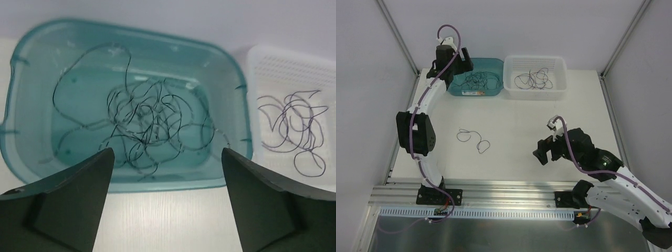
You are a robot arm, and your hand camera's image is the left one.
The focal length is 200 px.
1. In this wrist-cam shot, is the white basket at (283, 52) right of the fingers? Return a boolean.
True
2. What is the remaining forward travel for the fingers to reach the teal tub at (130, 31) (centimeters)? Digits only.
25.7
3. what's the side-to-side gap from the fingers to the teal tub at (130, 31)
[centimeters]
left: 5.0
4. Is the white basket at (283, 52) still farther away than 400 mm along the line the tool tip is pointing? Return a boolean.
False
